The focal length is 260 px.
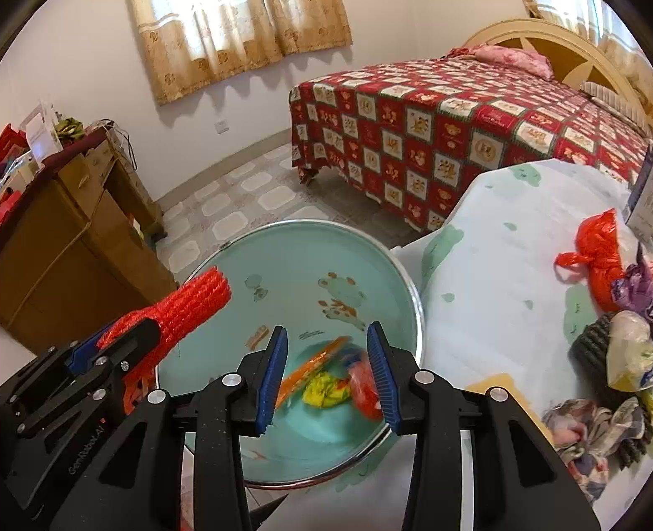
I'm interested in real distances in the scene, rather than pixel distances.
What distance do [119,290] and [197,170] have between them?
131.3cm

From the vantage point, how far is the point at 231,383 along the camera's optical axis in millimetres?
74

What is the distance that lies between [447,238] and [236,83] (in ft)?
6.059

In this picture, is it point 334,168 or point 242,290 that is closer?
point 242,290

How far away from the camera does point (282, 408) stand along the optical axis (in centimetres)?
32.5

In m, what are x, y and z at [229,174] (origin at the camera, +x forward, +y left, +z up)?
(1.709, 0.702, 0.661)

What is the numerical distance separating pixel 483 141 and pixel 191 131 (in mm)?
1713

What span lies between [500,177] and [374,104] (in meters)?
0.557

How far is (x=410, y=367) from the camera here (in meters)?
0.085

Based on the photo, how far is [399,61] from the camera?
1.900 metres

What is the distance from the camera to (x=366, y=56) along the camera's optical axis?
5.671 feet

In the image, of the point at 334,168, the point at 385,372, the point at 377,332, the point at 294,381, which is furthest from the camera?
the point at 334,168

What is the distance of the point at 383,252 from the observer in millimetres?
195

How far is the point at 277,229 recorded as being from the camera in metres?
0.246

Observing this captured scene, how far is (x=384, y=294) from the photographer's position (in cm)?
22.2

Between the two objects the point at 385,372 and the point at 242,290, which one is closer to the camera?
the point at 385,372

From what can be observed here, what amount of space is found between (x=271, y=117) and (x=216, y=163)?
21.44 inches

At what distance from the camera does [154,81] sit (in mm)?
996

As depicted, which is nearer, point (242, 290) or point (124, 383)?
point (124, 383)

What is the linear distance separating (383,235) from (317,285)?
0.793m

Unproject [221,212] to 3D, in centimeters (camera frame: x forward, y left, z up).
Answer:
(140.3, 61.6, 31.1)

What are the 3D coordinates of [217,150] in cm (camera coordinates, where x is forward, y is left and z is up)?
(161.0, 78.4, 83.1)

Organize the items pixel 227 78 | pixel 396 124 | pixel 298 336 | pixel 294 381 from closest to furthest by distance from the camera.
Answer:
pixel 294 381, pixel 298 336, pixel 396 124, pixel 227 78
